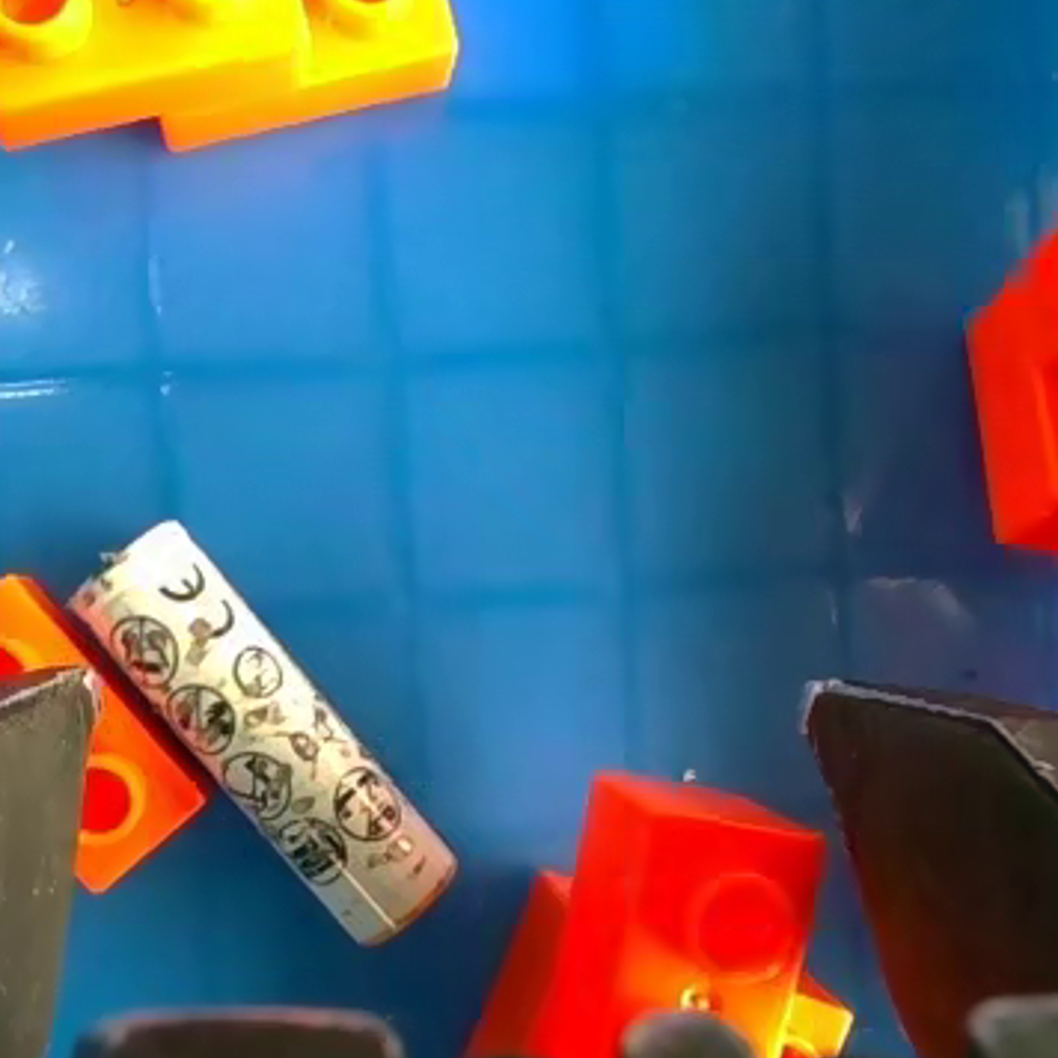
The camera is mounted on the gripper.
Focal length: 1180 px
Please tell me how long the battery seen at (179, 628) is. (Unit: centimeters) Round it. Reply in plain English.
Probably 5 cm.
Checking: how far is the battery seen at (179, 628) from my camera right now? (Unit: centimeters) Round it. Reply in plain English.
Depth: 12 cm.
